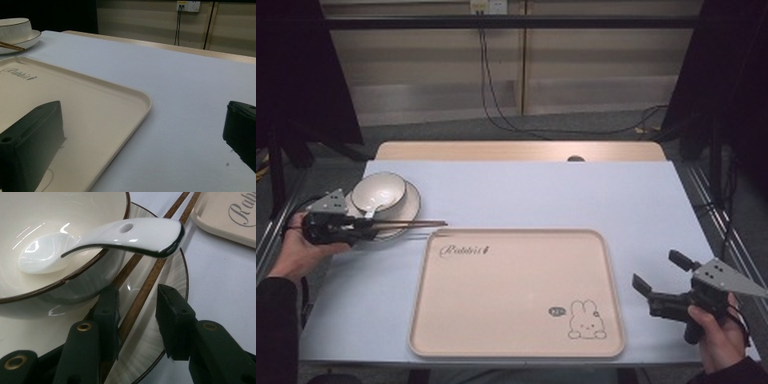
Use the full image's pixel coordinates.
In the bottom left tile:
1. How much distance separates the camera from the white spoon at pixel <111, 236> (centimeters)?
about 7.1 centimeters
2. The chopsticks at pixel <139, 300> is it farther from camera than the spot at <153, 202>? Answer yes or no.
no
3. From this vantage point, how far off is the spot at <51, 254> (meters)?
about 0.133 meters
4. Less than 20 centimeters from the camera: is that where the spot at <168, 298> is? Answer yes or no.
yes
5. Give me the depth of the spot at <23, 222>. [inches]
about 5.3 inches
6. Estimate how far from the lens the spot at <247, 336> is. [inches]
about 5.0 inches
